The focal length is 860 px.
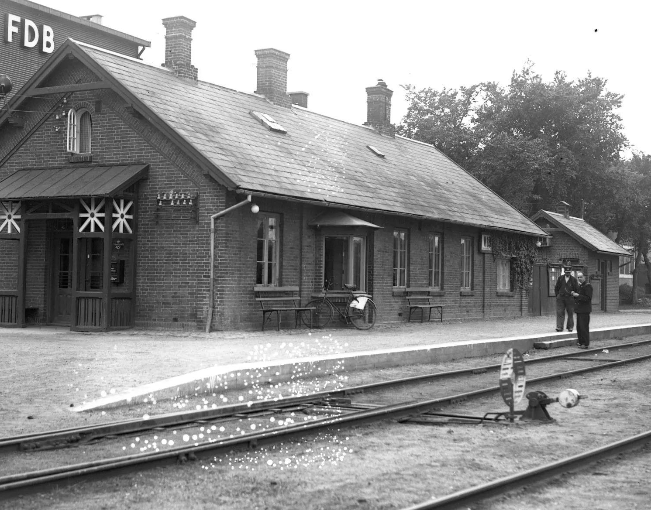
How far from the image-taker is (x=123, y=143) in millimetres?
19244

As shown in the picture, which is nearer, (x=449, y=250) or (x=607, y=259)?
(x=449, y=250)

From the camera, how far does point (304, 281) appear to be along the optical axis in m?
20.4

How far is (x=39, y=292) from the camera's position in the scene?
2024cm

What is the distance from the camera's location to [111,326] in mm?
18085

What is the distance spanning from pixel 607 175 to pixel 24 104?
2019cm

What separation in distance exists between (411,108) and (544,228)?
9.52 meters

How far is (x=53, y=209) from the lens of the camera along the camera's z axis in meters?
19.8

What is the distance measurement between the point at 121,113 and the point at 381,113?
1448cm

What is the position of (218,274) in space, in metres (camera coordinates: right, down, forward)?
(-2.26, 0.41, 17.96)

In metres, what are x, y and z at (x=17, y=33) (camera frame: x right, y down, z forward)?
(-9.51, -6.84, 26.27)

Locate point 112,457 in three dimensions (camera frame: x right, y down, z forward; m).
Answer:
(-1.68, 1.59, 6.71)

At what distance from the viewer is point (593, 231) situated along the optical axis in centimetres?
3973

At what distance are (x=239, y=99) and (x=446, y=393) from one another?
14.6 m

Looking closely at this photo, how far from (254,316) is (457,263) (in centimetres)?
995

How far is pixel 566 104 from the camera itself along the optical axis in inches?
953

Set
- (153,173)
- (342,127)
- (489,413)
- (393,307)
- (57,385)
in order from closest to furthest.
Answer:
1. (489,413)
2. (57,385)
3. (153,173)
4. (393,307)
5. (342,127)

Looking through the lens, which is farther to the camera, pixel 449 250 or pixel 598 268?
pixel 598 268

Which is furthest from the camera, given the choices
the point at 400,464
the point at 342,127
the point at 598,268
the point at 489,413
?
the point at 598,268

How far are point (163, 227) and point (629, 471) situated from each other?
44.9 ft

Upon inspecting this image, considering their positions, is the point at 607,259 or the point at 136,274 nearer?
the point at 136,274

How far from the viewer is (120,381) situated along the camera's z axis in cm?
1063

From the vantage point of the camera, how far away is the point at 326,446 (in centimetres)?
741
